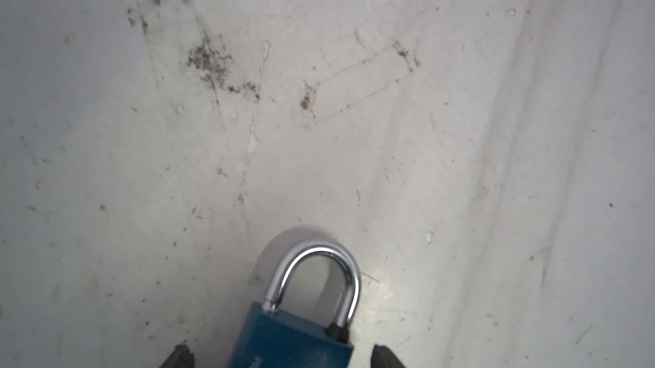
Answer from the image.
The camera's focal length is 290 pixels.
Horizontally, does moving the gripper right lead away from the silver shackle at (x=317, y=246)? Format: JSON Answer: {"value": false}
If the lock at (x=291, y=356) marks the destination, how far should the silver shackle at (x=317, y=246) travel left/right, up/down and forward/back as the camera sees it? (Unit: inches) Positive means right and down and forward. Format: JSON Answer: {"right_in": -0.4, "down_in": 1.2, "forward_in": -0.5}
